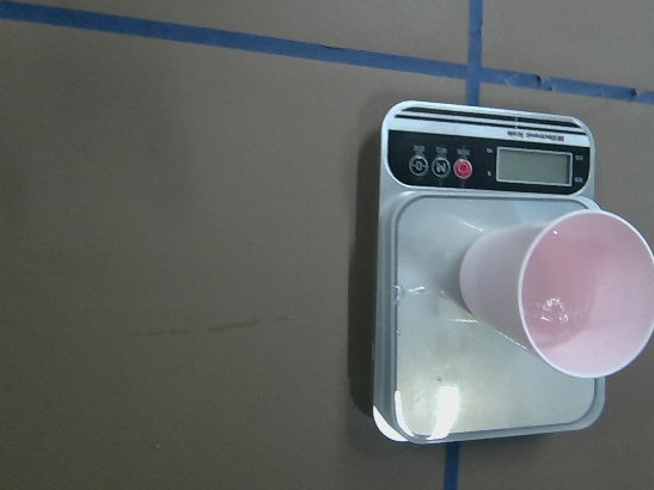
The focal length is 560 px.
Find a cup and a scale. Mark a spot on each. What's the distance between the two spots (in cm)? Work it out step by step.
Cup: at (567, 286), depth ≈ 31.5 cm
Scale: at (469, 172), depth ≈ 35.0 cm
Difference across the image ≈ 8.3 cm
Depth difference = 35.0 - 31.5 = 3.5 cm
Distance = sqrt(difference across the image^2 + depth difference^2) = sqrt(8.3^2 + 3.5^2) = 9.0 cm
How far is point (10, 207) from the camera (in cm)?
30.3
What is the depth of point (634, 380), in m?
0.407
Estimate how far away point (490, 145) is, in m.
0.354
